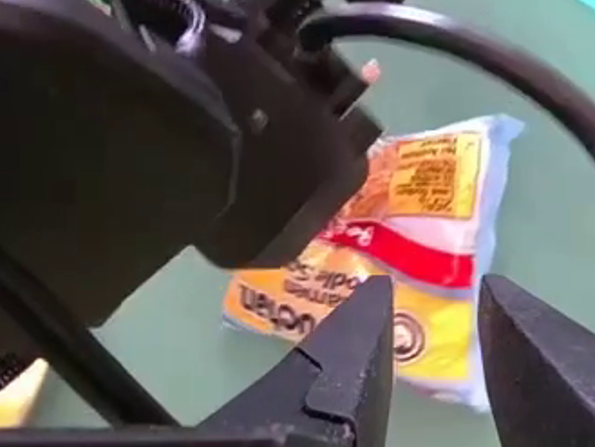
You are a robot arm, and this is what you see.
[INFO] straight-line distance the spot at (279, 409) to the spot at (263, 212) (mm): 98
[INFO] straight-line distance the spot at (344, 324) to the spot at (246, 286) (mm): 202
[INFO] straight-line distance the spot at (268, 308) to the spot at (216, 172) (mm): 177
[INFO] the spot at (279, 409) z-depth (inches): 2.5
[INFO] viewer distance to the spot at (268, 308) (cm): 27.5
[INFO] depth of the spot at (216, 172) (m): 0.104
